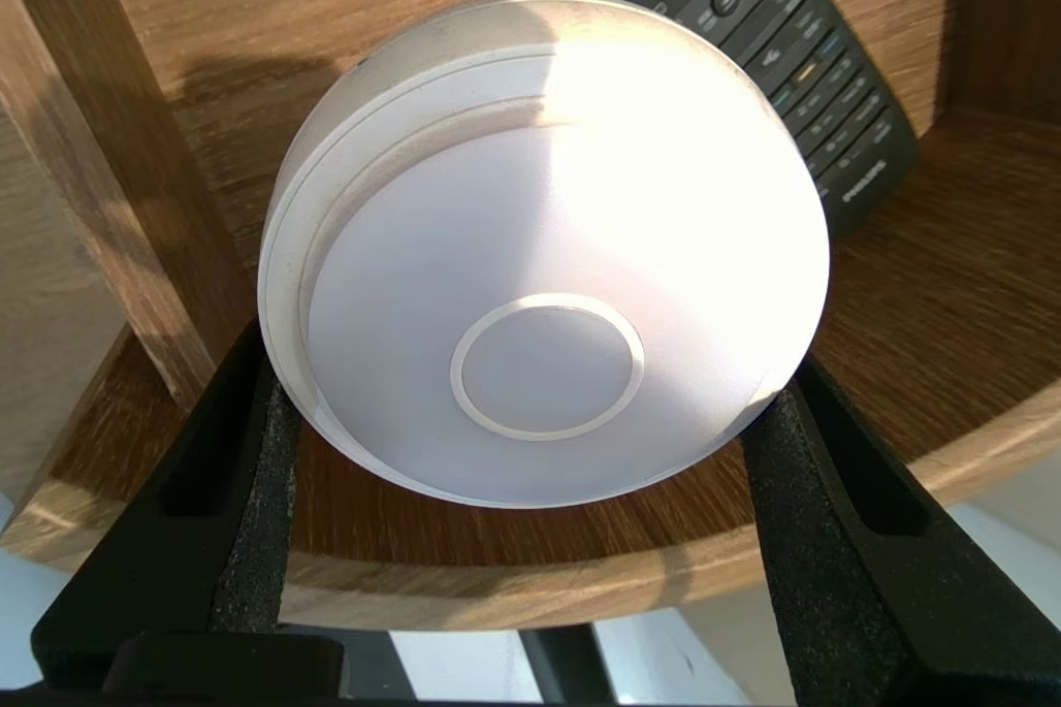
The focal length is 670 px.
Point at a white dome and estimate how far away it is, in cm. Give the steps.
Position in the image: (549, 272)
Endpoints: (279, 377), (788, 134)
Apparent size = √((788 - 279)² + (377 - 134)²) = 564 px
True size ≈ 7.4 cm
Depth = focal length × true size / apparent size = 670 × 7.4 / 564 = 8.8 cm
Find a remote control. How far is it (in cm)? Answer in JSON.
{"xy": [822, 97], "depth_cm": 20.4}
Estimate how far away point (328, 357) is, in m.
0.090
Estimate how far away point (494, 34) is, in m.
0.077
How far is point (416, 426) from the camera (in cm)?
9.7
